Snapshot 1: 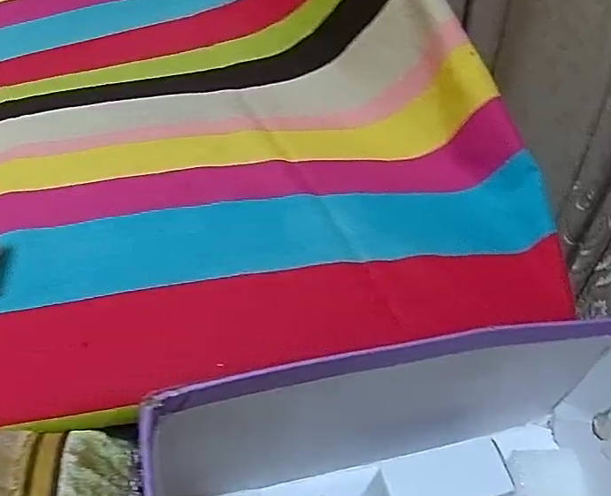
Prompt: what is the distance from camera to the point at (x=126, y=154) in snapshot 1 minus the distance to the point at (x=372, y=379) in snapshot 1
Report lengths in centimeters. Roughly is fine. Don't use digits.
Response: Ten centimetres.

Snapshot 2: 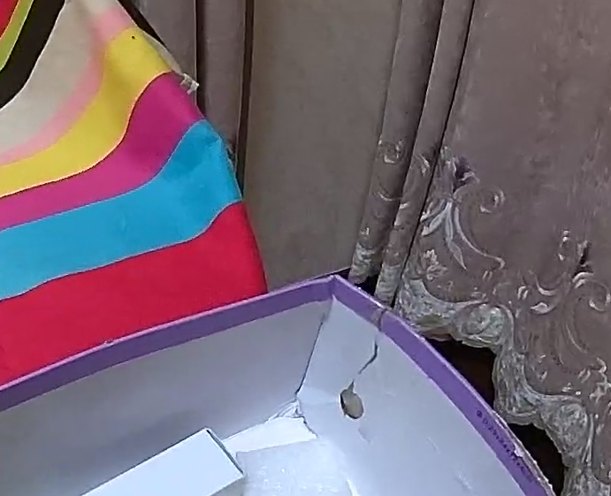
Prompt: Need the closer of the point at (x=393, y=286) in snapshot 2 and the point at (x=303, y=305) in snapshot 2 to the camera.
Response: The point at (x=303, y=305) in snapshot 2.

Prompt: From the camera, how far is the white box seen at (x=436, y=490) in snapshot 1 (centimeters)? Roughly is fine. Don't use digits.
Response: Twenty-seven centimetres.

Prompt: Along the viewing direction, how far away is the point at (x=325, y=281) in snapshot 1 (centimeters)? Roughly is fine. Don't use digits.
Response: Twenty-eight centimetres.

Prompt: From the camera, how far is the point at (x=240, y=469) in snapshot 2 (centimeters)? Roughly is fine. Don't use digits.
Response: Twenty-six centimetres.

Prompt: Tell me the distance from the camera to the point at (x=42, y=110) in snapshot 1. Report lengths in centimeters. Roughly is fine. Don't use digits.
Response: Forty centimetres.

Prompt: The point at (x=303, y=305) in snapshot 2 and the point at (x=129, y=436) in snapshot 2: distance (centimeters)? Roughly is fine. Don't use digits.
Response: Eleven centimetres.

